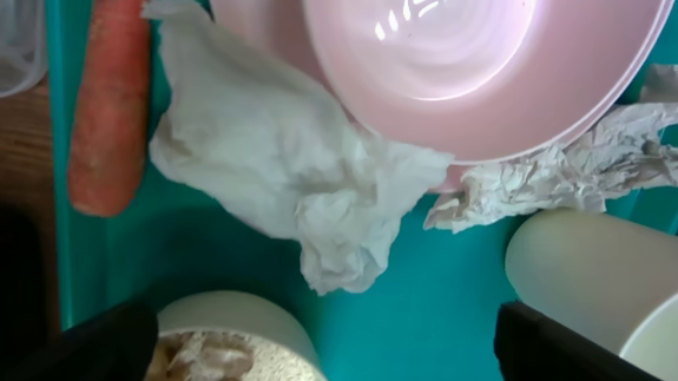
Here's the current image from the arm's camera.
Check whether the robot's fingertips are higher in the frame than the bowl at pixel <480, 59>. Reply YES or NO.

NO

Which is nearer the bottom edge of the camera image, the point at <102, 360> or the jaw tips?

the point at <102, 360>

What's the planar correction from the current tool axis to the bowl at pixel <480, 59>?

right 6.9 centimetres, up 4.6 centimetres

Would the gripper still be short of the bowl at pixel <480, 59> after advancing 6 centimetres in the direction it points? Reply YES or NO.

YES

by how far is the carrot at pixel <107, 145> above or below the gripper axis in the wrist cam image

up 1.9 centimetres

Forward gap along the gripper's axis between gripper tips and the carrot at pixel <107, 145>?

6.8 centimetres

